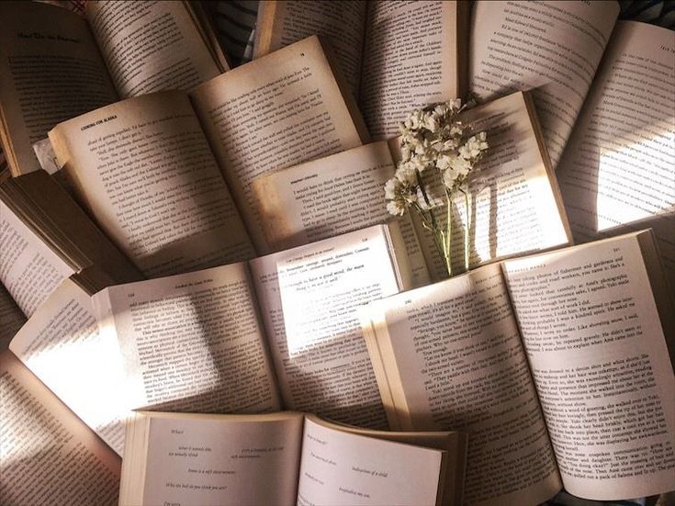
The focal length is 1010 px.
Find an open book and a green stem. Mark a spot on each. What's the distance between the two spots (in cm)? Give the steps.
Open book: pixel (261, 330), depth ≈ 88.4 cm
Green stem: pixel (449, 232), depth ≈ 85.9 cm
Offset across the image ≈ 18.3 cm
Depth offset = 88.4 - 85.9 = 2.5 cm
Total distance = √(offset across the image² + depth offset²) = √(18.3² + 2.5²) = 18.5 cm
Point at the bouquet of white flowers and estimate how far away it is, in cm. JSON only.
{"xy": [442, 156], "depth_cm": 83.8}
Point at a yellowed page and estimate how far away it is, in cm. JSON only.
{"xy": [274, 119], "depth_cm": 88.7}
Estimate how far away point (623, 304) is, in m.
0.805
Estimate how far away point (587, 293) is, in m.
0.809
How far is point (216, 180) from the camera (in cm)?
89.4
